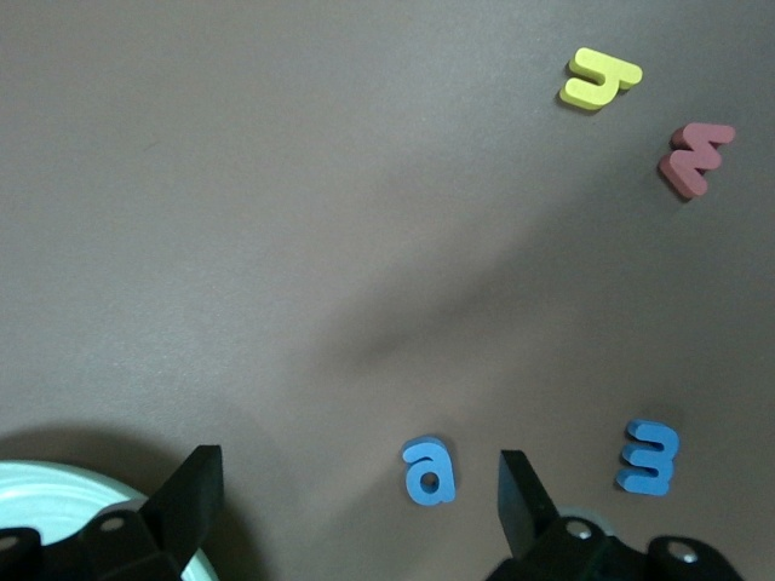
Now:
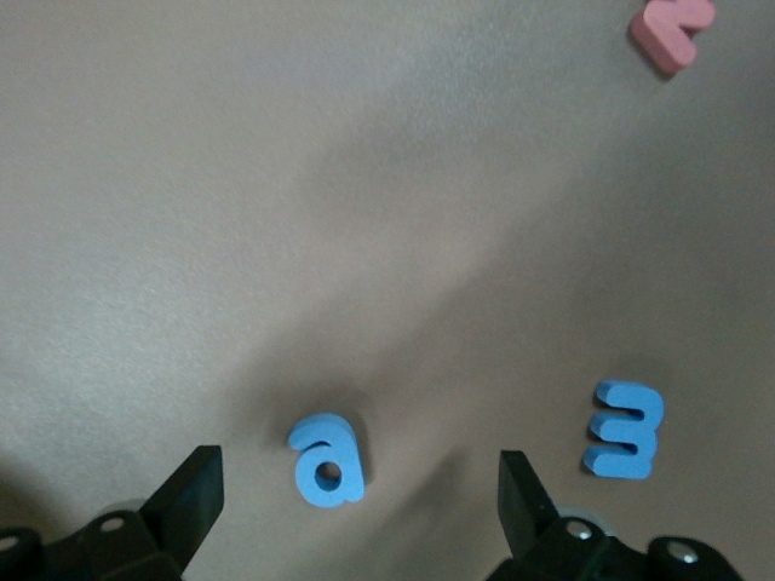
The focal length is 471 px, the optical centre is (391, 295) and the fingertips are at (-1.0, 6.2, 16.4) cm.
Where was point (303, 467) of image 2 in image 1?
[411, 475]
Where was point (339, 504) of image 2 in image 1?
[436, 503]
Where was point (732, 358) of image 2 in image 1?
[732, 407]
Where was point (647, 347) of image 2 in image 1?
[666, 396]
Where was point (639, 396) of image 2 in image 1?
[660, 433]
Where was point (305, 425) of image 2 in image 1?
[415, 444]
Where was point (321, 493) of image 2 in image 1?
[424, 495]
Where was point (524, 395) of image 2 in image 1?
[573, 428]
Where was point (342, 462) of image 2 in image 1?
[440, 473]
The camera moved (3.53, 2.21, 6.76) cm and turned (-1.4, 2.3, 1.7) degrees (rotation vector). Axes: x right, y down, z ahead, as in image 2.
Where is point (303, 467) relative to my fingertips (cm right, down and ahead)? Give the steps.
Same point in image 1: (411, 475)
Lens distortion: small
Without the rotation = (411, 475) rotated by (1.4, -2.3, -1.7) degrees = (397, 461)
Shift in x = 397 − 303 = 94 px
Pixels from centre = 397 − 391 = 6 px
Depth = (focal length × move right − pixels from centre × move ahead) / shift = (471 × 3.53 − 6 × 6.76) / 94 = (1662.63 − 40.56) / 94 = 1622.07 / 94 = 17.3 cm
Right of the camera = (x − centre x) × depth / focal length = (303 − 391) × 17.3 / 471 = -3.2 cm
Down from the camera = (y − centre y) × depth / focal length = (467 − 295) × 17.3 / 471 = 6.3 cm
From the fingertips = (right, down, depth) − fingertips = (-3.2, 6.3, 17.3) − (-1.0, 6.2, 16.4) = (-2.2, 0.1, 0.9) cm
If I closed now, would that point be between the fingertips? maybe
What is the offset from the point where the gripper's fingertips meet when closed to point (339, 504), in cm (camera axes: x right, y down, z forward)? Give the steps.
Same point in image 1: (436, 503)
Lens distortion: small
Without the rotation = (436, 503) rotated by (1.4, -2.3, -1.7) degrees = (423, 488)
Shift in x = 423 − 339 = 84 px
Pixels from centre = 423 − 391 = 32 px
Depth = (focal length × move right − pixels from centre × move ahead) / shift = (471 × 3.53 − 32 × 6.76) / 84 = (1662.63 − 216.32) / 84 = 1446.31 / 84 = 17.2 cm
Right of the camera = (x − centre x) × depth / focal length = (339 − 391) × 17.2 / 471 = -1.9 cm
Down from the camera = (y − centre y) × depth / focal length = (504 − 295) × 17.2 / 471 = 7.6 cm
From the fingertips = (right, down, depth) − fingertips = (-1.9, 7.6, 17.2) − (-1.0, 6.2, 16.4) = (-0.9, 1.4, 0.8) cm
If I closed now, would that point be between the fingertips? maybe
